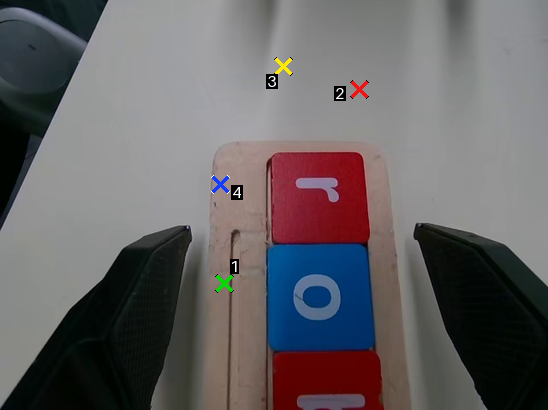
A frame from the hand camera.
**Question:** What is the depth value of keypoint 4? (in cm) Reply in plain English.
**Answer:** The depth is 11.0 cm.

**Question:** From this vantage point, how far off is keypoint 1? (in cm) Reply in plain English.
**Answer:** Looks like 10.0 cm.

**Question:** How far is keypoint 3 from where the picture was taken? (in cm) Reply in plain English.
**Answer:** Looks like 15.6 cm.

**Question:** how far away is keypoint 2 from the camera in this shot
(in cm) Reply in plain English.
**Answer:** That's 15.3 cm.

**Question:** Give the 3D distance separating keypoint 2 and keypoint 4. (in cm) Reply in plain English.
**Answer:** I get 8.5 cm.

